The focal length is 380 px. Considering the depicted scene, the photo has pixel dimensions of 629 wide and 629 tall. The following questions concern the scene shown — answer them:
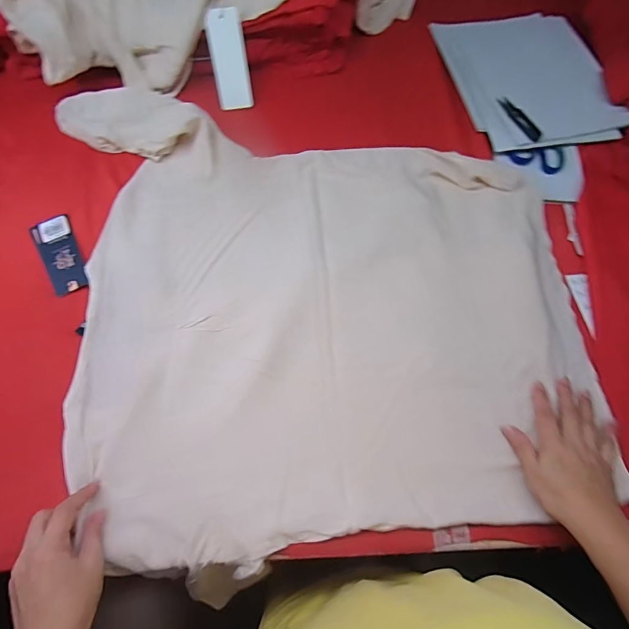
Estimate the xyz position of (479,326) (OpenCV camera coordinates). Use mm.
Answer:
(208, 16, 478)

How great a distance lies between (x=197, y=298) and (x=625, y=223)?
593 millimetres

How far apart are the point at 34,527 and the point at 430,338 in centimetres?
45.9

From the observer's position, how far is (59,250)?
486 millimetres

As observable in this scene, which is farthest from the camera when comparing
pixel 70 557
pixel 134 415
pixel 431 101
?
pixel 431 101

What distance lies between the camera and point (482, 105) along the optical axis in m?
0.607

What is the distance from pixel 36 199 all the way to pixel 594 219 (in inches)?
30.41

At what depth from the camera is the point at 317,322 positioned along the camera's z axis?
1.534 feet

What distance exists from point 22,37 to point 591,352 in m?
0.851

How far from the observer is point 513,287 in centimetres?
48.8

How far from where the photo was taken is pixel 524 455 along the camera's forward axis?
410mm

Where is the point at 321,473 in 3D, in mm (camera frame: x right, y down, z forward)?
(8, 176, 408)

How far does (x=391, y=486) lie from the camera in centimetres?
40.5

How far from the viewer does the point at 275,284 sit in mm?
488

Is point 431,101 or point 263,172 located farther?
point 431,101

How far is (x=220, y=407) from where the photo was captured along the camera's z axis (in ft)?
1.399

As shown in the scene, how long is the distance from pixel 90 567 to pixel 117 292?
293 mm

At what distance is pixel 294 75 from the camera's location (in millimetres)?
634

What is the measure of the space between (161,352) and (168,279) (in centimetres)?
9.7

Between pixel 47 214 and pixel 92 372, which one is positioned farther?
pixel 47 214

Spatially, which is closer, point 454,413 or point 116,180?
point 454,413

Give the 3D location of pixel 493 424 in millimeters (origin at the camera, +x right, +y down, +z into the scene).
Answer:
(208, 129, 436)

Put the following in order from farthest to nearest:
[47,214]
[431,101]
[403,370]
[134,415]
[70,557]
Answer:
[431,101]
[47,214]
[403,370]
[134,415]
[70,557]
